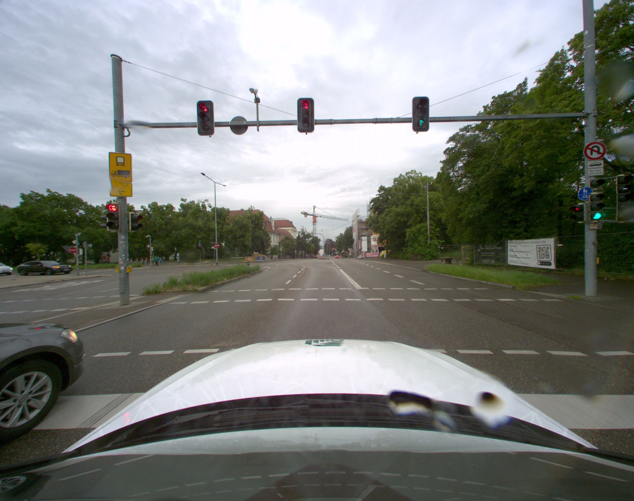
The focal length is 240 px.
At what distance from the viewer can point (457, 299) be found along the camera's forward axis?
7.53 m

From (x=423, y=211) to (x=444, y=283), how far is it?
27589mm

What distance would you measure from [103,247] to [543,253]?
74517 mm

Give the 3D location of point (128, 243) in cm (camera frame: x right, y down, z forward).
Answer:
(-3767, -104, 4625)

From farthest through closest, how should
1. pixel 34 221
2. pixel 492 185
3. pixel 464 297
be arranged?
pixel 34 221 → pixel 492 185 → pixel 464 297

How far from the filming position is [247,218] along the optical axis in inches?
2135

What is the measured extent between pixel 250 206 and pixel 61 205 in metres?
32.9

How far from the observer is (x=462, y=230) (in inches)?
778

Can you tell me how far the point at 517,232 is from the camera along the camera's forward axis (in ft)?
52.1

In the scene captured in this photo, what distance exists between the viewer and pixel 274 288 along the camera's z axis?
994cm

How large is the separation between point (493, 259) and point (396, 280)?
1110 centimetres

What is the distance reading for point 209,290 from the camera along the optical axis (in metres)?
10.7

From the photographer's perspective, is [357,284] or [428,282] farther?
[428,282]

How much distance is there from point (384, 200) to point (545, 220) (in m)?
26.2

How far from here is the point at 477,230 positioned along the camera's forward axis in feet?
61.6

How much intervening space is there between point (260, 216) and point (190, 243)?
59.3ft

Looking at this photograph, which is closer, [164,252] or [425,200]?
[425,200]

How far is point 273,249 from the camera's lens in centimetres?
6914

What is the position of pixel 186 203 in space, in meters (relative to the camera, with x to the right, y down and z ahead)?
(-33.30, -11.21, 58.74)

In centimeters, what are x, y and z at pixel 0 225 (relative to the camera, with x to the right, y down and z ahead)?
(-5411, -393, 3999)

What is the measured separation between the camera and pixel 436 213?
121ft

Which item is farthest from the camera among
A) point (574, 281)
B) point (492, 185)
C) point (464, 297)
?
point (492, 185)
